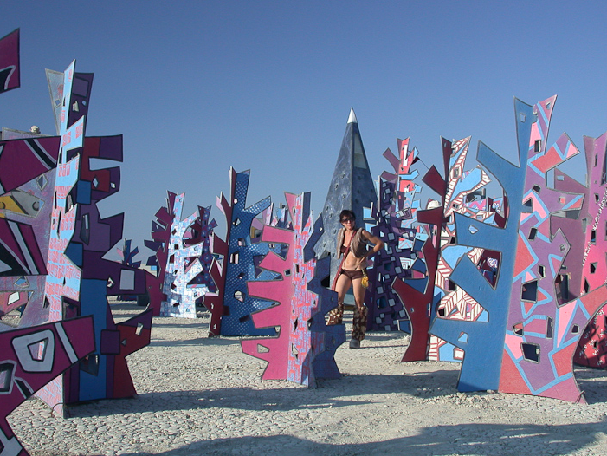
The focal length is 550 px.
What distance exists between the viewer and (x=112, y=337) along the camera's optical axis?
3.66 metres

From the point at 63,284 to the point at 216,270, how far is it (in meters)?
3.88

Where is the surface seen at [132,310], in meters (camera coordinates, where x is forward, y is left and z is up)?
(10.05, 3.10, -1.50)

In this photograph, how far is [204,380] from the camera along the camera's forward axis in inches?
176

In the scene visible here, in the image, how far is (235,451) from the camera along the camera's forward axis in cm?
279

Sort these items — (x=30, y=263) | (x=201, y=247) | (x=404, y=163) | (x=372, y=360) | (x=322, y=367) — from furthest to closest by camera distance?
1. (x=404, y=163)
2. (x=201, y=247)
3. (x=372, y=360)
4. (x=322, y=367)
5. (x=30, y=263)

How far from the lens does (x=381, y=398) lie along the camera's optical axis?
3.91 meters

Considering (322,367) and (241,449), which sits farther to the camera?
(322,367)

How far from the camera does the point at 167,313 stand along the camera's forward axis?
9.29m

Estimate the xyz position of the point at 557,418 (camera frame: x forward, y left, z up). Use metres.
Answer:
(3.43, -1.58, -1.19)

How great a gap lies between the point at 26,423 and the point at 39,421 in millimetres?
69

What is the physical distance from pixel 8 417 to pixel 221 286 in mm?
4095

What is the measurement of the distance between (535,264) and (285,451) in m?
2.33

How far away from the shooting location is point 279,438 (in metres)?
3.00

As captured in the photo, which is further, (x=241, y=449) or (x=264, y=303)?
(x=264, y=303)

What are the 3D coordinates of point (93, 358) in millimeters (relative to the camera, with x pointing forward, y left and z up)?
(3652, 1384, -861)

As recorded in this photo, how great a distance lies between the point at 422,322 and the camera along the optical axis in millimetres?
5201

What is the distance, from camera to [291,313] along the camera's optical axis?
443 cm

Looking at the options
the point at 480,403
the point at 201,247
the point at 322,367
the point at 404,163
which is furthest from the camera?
the point at 404,163

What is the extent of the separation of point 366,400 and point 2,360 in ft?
7.75

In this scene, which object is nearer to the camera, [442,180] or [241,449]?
[241,449]

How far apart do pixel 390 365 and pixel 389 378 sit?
59cm

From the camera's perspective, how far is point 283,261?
4628mm
